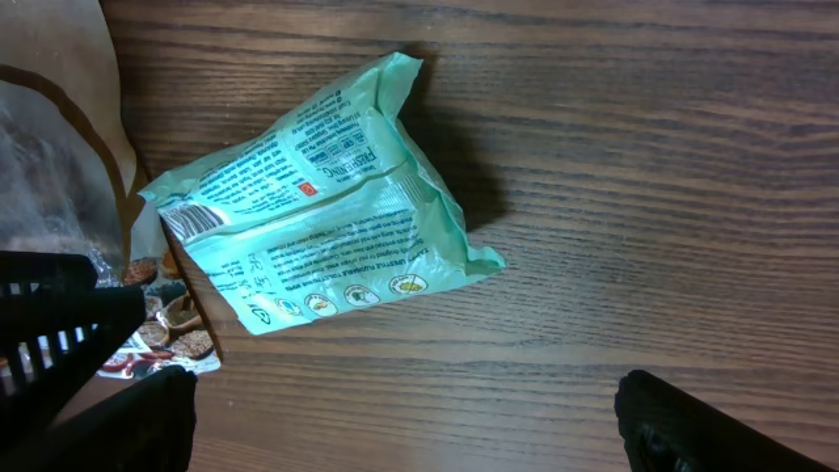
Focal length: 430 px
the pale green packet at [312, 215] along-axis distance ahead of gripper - 5.7 centimeters.
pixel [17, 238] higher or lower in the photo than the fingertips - Higher.
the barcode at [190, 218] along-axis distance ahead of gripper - 7.5 centimeters.
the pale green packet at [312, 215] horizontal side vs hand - Left.
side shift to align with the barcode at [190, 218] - Left: 8.5 centimeters.
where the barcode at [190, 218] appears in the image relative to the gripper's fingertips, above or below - Above.
